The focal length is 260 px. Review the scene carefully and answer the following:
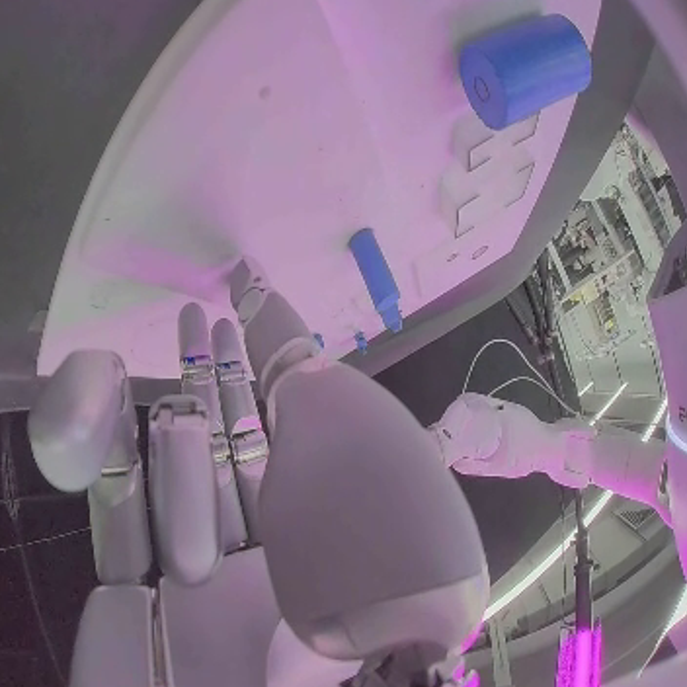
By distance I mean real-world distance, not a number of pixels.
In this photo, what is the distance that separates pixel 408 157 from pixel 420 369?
0.69 meters

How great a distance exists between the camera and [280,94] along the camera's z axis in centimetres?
7.6

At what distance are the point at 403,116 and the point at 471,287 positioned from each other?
397 millimetres

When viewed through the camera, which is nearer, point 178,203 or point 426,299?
point 178,203

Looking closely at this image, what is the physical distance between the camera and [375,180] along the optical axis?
0.14 m

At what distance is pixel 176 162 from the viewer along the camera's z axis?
7.5 cm

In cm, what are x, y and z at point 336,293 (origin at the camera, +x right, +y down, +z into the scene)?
(-0.6, -3.5, 23.0)

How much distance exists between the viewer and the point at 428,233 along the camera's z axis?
21.1 centimetres

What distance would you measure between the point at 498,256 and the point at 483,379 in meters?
0.46

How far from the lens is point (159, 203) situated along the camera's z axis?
0.274 ft

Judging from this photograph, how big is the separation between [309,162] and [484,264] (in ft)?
1.09

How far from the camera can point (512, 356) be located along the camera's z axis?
28.28 inches

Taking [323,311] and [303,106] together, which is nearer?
[303,106]

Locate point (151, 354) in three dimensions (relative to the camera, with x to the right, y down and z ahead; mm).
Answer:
(-148, 3, 167)

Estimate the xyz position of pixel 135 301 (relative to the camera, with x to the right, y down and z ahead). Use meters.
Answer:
(-0.117, -0.023, 0.118)

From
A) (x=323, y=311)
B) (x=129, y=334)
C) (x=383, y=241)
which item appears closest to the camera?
(x=129, y=334)

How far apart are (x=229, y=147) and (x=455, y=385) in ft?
2.56

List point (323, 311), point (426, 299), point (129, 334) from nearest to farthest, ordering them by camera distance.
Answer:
1. point (129, 334)
2. point (323, 311)
3. point (426, 299)

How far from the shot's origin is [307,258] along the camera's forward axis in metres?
0.17

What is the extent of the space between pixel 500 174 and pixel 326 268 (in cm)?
13.6

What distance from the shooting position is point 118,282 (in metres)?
0.10

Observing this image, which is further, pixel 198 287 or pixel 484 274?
pixel 484 274

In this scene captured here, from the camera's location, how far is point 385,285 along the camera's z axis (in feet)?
0.48
